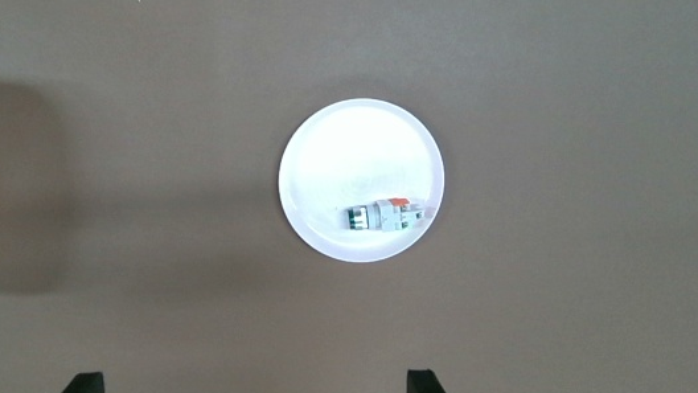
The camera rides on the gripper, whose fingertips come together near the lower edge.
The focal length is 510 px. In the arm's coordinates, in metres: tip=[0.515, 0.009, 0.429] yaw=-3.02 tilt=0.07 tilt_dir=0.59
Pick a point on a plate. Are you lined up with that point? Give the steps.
Plate: pixel (340, 154)
Going straight down, the gripper lands at: (300, 189)
Offset right in the picture: about 0.046 m
Offset up in the picture: about 0.041 m
Picture right, in the arm's axes = (cos(yaw), sin(yaw)) = (cos(-3.02), sin(-3.02)) = (-0.993, -0.121)
Picture up, in the arm's axes = (-sin(yaw), cos(yaw)) = (0.121, -0.993)
Move = offset right * picture right + offset up * picture up = 0.046 * (-0.993, -0.121) + 0.041 * (0.121, -0.993) = (-0.041, -0.046) m
Goal = tip + move = (0.515, 0.009) + (-0.041, -0.046) = (0.474, -0.037) m
Length of the move = sqrt((-0.041)^2 + (-0.046)^2) = 0.062 m
Lined up (within 0.02 m)? 0.062 >= 0.02, so no
